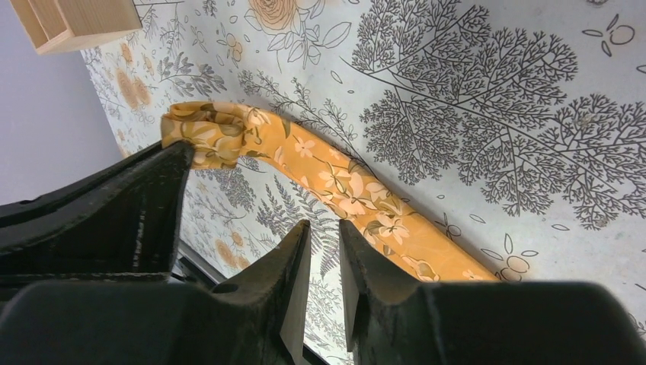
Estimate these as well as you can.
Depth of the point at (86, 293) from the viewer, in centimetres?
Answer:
3
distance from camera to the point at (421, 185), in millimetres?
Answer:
169
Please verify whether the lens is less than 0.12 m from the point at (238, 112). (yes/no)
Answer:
no
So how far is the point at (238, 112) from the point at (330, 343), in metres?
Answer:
0.23
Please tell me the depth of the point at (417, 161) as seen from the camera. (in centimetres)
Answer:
16
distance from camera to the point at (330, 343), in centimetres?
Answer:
32
